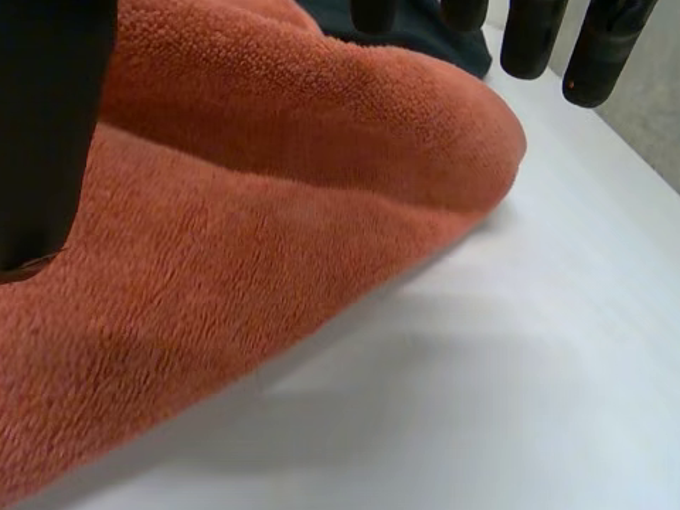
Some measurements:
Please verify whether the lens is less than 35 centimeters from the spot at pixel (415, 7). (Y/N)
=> N
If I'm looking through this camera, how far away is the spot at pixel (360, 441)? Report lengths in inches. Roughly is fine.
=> Roughly 8 inches.
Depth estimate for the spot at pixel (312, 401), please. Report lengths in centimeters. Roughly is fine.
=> Depth: 20 centimeters.
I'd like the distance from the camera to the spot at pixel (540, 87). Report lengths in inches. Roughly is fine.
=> Roughly 26 inches from the viewpoint.
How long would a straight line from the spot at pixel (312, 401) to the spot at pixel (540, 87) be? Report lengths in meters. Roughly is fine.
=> Roughly 0.59 meters.
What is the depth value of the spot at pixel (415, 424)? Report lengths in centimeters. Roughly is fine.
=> It's 21 centimeters away.
